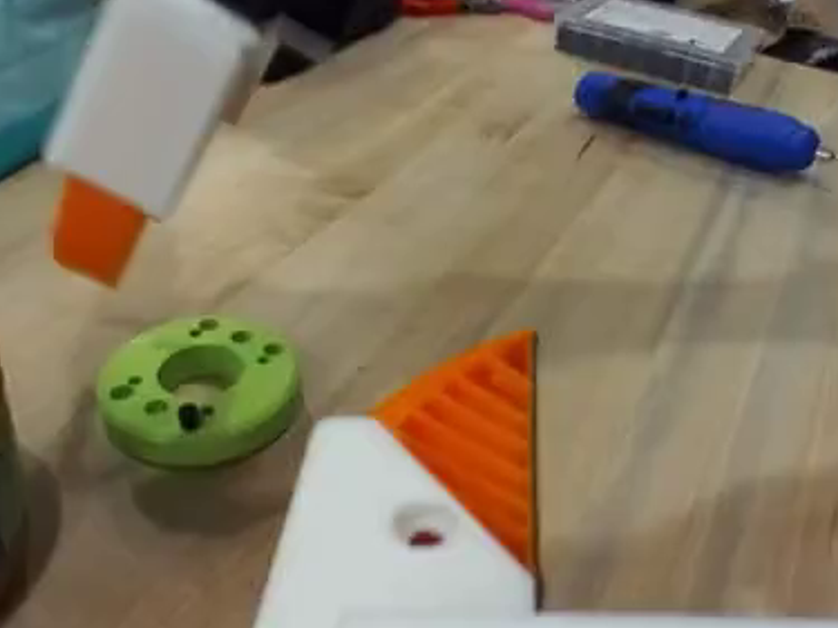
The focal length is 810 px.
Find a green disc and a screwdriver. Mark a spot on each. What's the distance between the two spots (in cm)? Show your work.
Green disc: pixel (175, 365), depth ≈ 38.8 cm
Screwdriver: pixel (756, 139), depth ≈ 64.1 cm
Difference in the image plane ≈ 38.5 cm
Depth difference = 64.1 - 38.8 = 25.3 cm
Straight-line distance = √(difference in the image plane² + depth difference²) = √(38.5² + 25.3²) = 46.1 cm
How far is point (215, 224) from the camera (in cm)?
51.2
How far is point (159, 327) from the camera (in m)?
0.400
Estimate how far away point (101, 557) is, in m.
0.318
